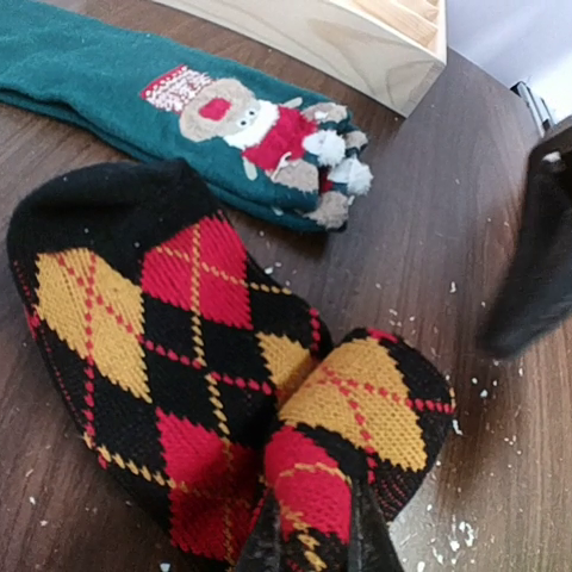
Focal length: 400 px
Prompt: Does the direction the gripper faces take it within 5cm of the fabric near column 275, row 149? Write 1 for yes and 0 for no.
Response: 0

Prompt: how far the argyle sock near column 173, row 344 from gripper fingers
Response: approximately 5.7cm

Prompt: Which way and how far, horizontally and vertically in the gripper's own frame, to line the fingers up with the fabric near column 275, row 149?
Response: left 2.0cm, up 7.5cm

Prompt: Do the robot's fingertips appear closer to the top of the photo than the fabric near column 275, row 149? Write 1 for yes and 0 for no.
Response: 0

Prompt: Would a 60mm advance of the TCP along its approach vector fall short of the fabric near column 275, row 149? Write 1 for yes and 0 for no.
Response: 1

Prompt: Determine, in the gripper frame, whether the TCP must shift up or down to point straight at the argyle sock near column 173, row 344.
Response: up

